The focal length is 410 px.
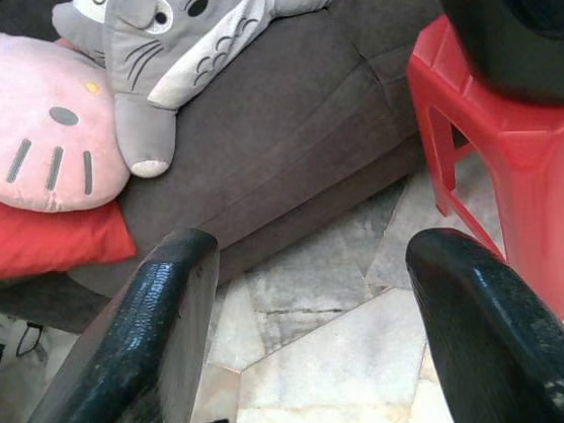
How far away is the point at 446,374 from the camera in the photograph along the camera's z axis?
8.4 centimetres

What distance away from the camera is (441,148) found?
2.126ft

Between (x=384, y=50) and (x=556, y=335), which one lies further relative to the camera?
(x=384, y=50)

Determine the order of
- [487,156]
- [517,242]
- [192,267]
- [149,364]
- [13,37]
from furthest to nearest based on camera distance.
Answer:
[13,37]
[517,242]
[487,156]
[192,267]
[149,364]

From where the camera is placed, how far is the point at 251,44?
2.341 feet

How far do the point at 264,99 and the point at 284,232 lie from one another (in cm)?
28.2

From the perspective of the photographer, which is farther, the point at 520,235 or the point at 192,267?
the point at 520,235

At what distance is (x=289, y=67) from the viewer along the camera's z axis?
2.162 feet

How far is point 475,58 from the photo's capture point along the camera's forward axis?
363 millimetres

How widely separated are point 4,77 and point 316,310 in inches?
26.96

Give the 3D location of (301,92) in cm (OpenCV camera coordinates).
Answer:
(3.0, -18.4, 64.2)

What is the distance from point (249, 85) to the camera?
2.218ft

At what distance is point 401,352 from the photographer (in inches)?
28.88

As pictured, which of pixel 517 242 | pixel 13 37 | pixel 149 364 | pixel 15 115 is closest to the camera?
pixel 149 364

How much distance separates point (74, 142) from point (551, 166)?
0.626 m

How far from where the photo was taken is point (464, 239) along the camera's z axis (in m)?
0.088

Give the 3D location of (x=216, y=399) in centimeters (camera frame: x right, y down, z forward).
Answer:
(-14.4, 41.2, 89.7)

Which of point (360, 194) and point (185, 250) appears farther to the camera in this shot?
point (360, 194)

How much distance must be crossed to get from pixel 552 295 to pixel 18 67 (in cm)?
87.6

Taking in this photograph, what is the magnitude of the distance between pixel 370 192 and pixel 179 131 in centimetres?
37.9

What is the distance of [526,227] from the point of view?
0.479 m

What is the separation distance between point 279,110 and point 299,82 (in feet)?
0.172

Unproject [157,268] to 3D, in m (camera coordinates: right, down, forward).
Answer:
(-0.022, 0.010, 0.073)
